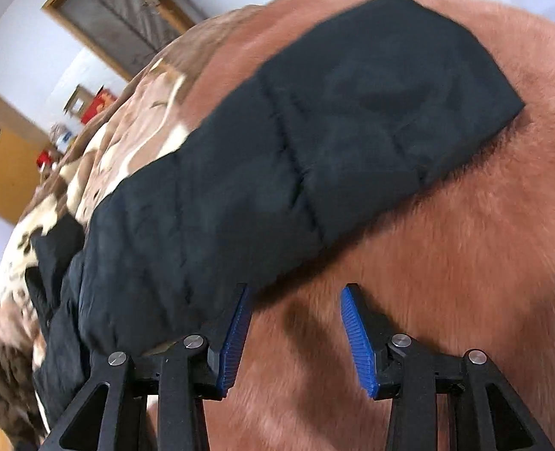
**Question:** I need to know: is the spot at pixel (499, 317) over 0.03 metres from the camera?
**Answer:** yes

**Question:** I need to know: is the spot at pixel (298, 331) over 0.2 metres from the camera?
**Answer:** no

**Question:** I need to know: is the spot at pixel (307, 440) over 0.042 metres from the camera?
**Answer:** yes

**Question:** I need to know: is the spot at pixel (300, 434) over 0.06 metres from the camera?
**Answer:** yes

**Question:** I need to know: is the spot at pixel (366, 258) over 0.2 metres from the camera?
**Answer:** no

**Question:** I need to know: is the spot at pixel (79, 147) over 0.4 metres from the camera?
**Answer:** yes

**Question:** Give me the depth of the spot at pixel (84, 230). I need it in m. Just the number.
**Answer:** 0.523

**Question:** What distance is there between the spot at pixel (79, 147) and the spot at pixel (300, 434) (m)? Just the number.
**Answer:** 1.112

